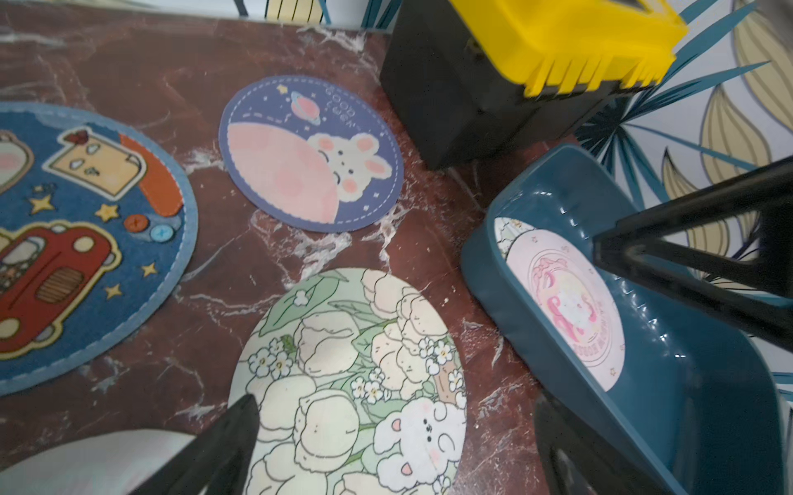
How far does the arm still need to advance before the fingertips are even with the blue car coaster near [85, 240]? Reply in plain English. The blue car coaster near [85, 240] is 10 centimetres ahead.
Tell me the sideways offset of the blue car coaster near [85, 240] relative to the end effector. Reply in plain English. Something like 20 centimetres to the left.
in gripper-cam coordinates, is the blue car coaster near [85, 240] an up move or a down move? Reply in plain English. That's a move up.
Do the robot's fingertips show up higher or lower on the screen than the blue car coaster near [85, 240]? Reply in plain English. In the camera image, the robot's fingertips appear lower than the blue car coaster near [85, 240].
